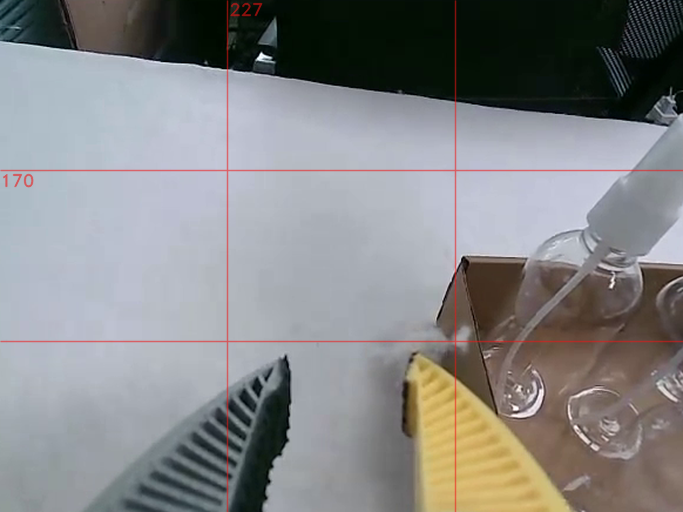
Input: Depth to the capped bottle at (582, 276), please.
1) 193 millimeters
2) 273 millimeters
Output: 1) 193 millimeters
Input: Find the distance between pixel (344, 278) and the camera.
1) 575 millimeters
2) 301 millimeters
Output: 2) 301 millimeters
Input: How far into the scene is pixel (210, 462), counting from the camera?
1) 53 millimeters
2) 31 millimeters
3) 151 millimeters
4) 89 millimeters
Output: 4) 89 millimeters
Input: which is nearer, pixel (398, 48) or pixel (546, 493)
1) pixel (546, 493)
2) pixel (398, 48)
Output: 1) pixel (546, 493)
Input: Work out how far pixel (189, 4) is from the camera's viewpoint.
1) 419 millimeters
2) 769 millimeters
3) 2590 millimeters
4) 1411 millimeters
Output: 4) 1411 millimeters
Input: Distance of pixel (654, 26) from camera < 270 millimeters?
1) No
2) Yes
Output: 1) No
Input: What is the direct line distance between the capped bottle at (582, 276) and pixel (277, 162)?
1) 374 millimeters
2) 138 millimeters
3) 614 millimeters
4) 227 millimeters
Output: 4) 227 millimeters
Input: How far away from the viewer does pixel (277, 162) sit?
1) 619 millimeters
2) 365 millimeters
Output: 2) 365 millimeters
